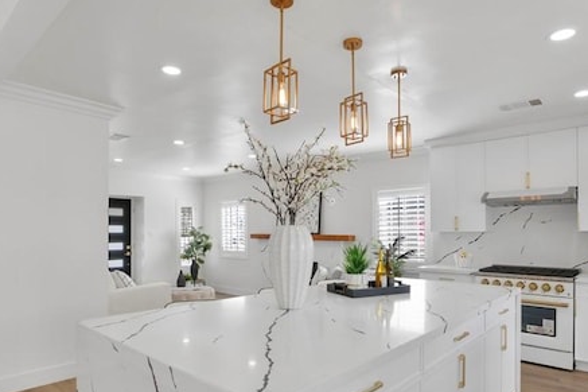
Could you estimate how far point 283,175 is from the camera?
2154 millimetres

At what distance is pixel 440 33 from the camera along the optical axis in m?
2.47

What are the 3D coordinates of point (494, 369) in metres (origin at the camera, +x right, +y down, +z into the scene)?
(1.25, 1.08, 2.52)

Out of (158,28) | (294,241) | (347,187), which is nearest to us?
(294,241)

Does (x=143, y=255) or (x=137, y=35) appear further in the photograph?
(x=143, y=255)

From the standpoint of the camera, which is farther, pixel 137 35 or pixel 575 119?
pixel 575 119

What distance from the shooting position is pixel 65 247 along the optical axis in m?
3.70

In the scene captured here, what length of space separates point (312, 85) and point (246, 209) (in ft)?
17.4

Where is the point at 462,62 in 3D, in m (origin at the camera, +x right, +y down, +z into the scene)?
(1.15, -0.90, 2.90)

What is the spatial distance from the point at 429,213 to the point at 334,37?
11.2 feet

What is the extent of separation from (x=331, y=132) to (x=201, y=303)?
3130 millimetres

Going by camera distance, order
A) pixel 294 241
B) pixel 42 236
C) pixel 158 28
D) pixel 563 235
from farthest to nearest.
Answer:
pixel 563 235
pixel 42 236
pixel 158 28
pixel 294 241

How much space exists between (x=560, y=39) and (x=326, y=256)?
4.92 m

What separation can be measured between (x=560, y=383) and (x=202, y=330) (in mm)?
3421

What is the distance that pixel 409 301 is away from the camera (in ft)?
7.76

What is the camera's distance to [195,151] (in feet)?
19.8

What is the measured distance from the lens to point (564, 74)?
310cm

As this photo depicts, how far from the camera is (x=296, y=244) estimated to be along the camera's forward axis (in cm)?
201

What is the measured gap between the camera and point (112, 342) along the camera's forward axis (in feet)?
5.03

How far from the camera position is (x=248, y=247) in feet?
27.1

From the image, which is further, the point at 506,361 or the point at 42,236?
the point at 42,236

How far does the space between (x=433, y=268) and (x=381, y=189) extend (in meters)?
1.69

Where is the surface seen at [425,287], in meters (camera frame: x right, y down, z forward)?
(0.93, 0.64, 2.89)
